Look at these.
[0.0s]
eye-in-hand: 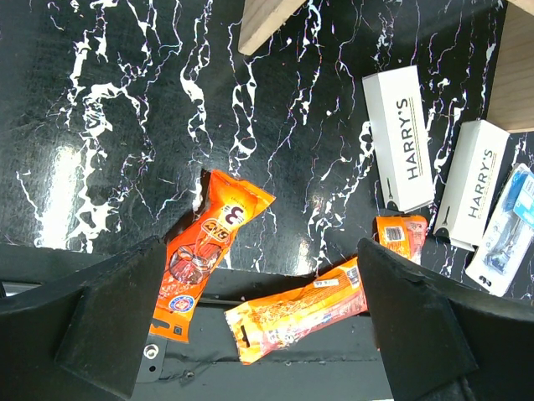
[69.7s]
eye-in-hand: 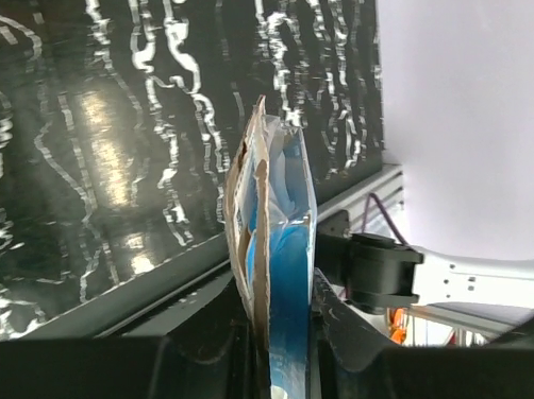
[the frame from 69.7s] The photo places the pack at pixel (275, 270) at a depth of 4.2 inches.
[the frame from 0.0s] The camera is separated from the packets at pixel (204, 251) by 12.1 inches.
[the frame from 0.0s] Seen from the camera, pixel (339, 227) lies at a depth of 15.9 inches.
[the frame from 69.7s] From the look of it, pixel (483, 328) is 25.6 inches from the camera.
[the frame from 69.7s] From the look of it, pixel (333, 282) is 19.5 inches from the camera.
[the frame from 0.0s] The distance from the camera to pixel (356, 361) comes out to 16.8 inches.
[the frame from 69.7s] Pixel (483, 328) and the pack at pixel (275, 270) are 26.7 inches apart.
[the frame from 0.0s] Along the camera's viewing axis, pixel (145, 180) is 12.5 inches out.
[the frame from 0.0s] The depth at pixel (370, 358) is 17.2 inches.
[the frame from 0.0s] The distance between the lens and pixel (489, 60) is 18.6 inches.
